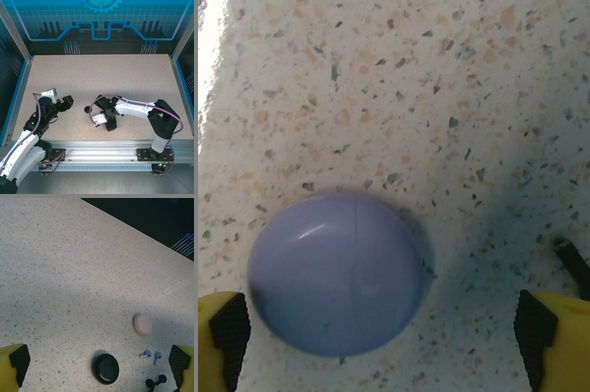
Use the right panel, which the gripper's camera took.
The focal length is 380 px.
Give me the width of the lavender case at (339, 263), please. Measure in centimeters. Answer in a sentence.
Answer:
The lavender case at (339, 263) has a width of 4.9 centimeters.
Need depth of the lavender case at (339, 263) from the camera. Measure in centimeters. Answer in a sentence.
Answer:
Seen from the camera, the lavender case at (339, 263) lies at a depth of 10.1 centimeters.
